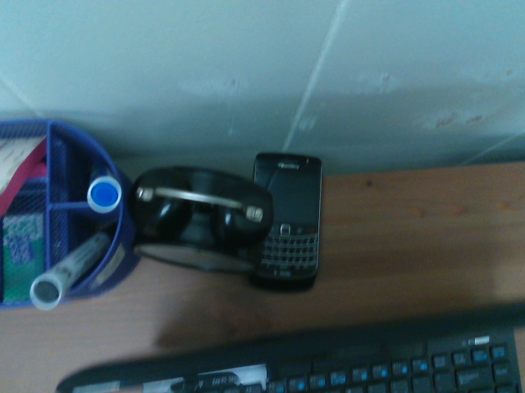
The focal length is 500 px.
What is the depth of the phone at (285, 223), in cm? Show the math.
Physical size ≈ 10.7 cm
Endpoints: (283, 280), (288, 154)
Size in the image = √((288 - 283)² + (280 - 154)²) = 126 px
Distance = focal length × physical size / size in the image = 500 × 10.7 / 126 = 42.5 cm
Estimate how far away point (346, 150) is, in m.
0.48
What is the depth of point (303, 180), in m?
0.42
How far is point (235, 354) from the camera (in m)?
0.38
